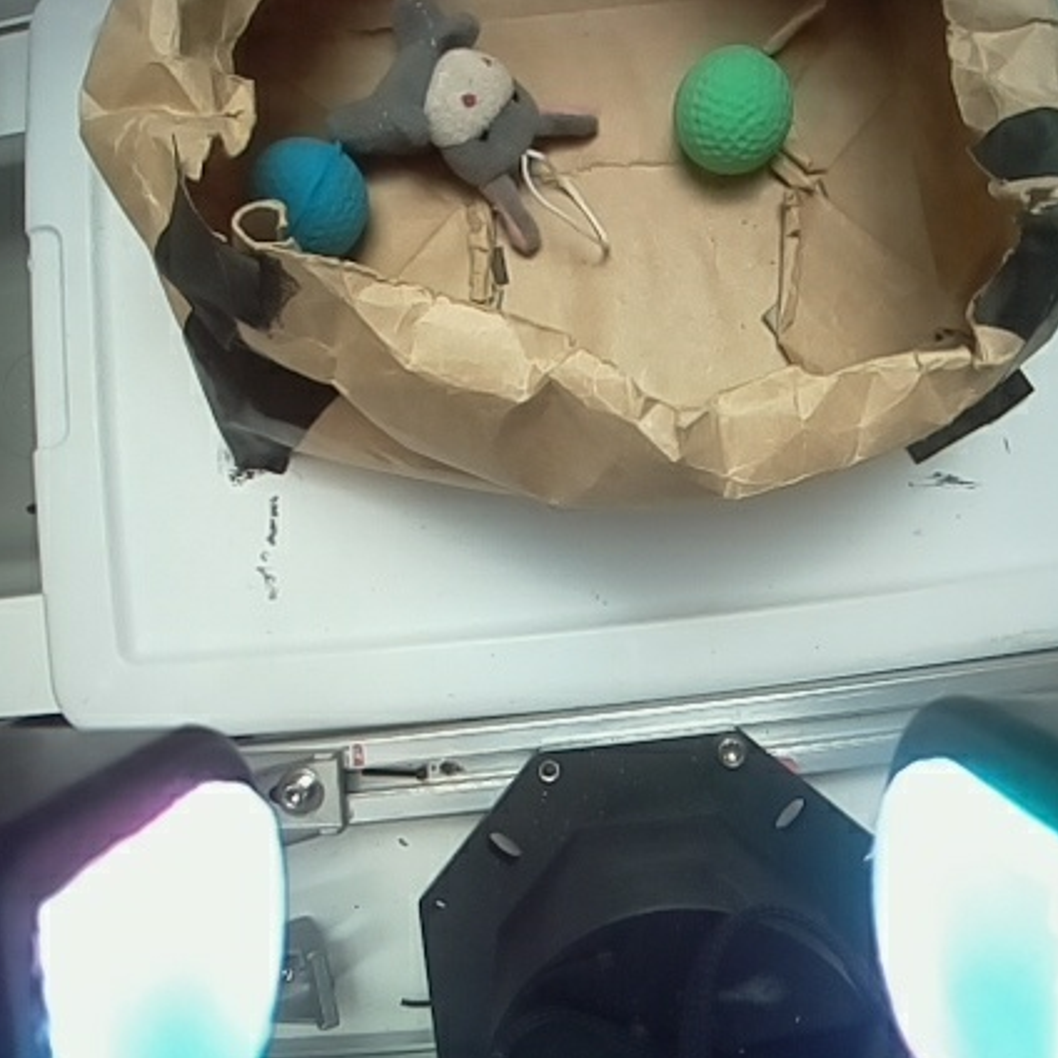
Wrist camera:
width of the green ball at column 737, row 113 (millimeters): 39
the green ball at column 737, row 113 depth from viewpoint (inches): 11
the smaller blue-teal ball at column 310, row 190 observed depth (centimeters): 26
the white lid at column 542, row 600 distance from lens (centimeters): 28
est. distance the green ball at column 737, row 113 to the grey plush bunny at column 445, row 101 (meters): 0.10
